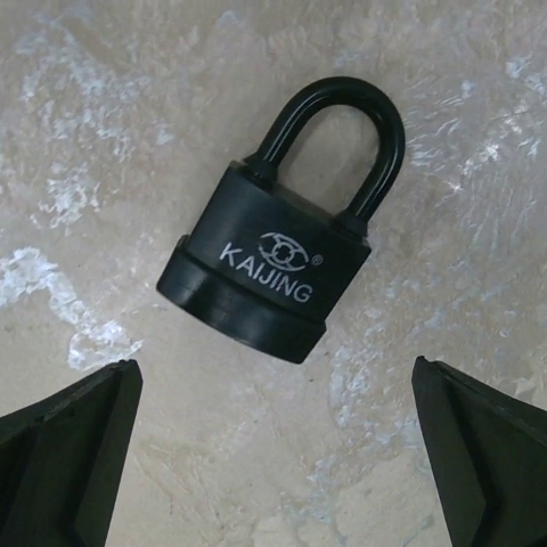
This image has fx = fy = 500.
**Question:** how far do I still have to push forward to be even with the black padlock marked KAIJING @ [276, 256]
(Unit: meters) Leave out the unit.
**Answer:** 0.026

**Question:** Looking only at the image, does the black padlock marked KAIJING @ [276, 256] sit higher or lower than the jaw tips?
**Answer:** higher

